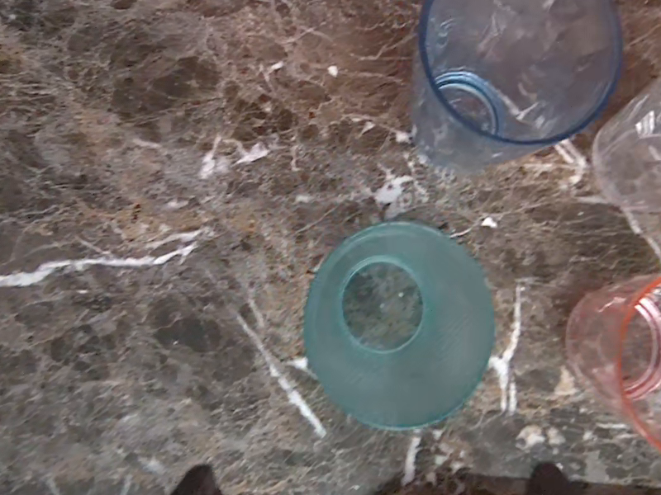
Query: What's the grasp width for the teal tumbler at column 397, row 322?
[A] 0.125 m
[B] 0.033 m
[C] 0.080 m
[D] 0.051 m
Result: C
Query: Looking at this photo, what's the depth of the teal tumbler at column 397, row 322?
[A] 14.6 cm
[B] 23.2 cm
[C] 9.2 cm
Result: B
